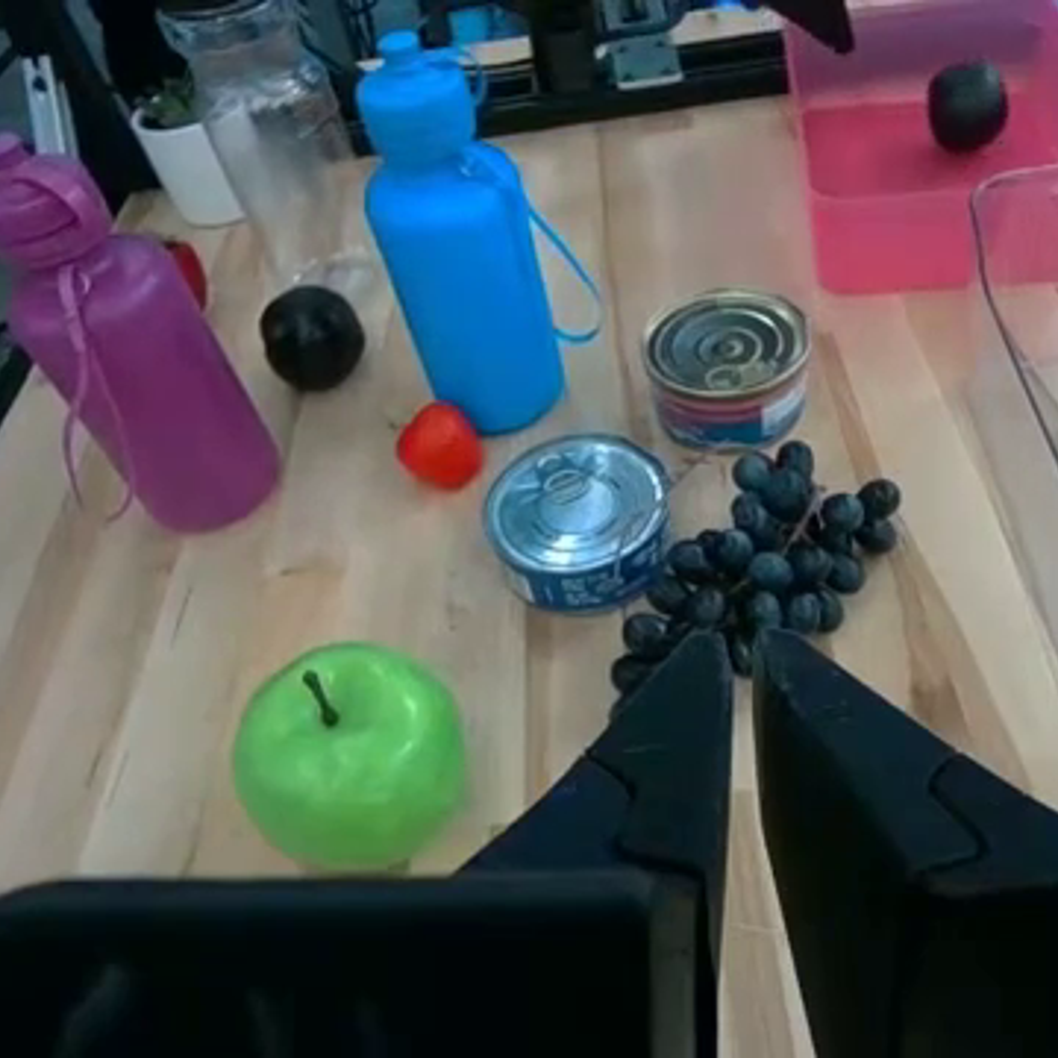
The red berry near (x=439, y=445) less wide than 7 cm? Format: JSON

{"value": true}

Wider than 19 cm? I mean the blue-labelled tin near (x=574, y=515). Format: JSON

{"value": false}

